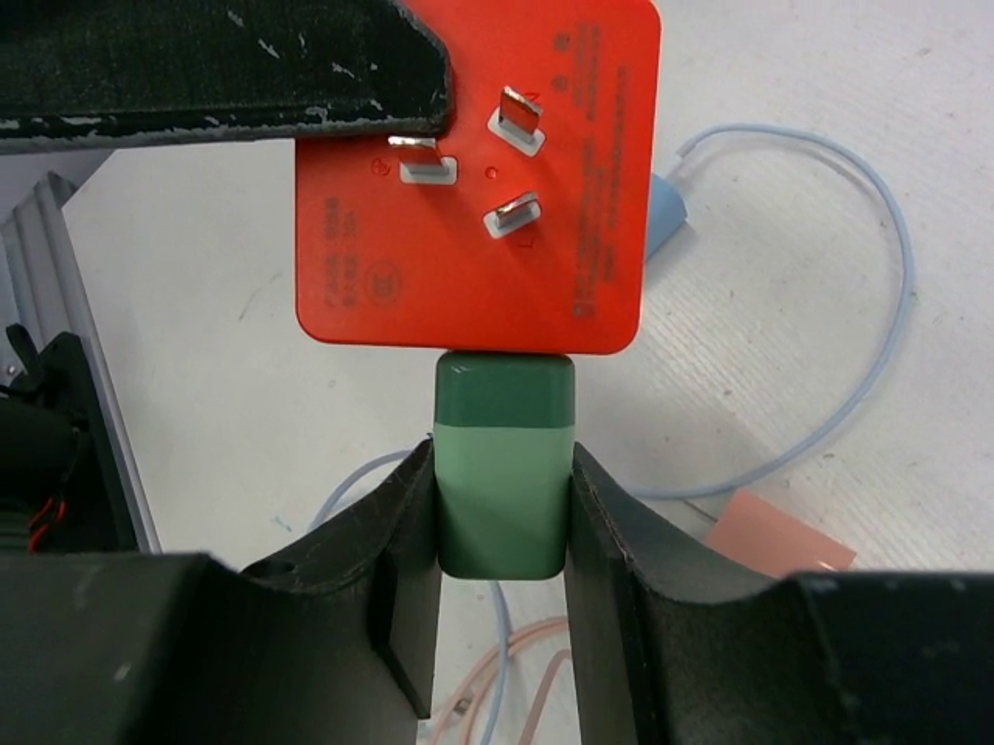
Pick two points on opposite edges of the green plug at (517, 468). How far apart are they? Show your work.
Actual size ≈ 2.6 cm
Opposite edges: (434, 465), (571, 470)
Size in the image = √((571 − 434)² + (470 − 465)²) = 137 px
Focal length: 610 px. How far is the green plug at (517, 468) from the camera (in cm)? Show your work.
Distance = focal length × actual size / size in the image = 610 × 2.6 / 137 = 11.6 cm
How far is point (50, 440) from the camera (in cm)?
37.5
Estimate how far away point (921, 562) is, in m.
0.207
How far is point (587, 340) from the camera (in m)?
0.104
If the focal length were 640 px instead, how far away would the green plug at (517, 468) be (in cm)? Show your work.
Distance = focal length × actual size / size in the image = 640 × 2.6 / 137 = 12.1 cm
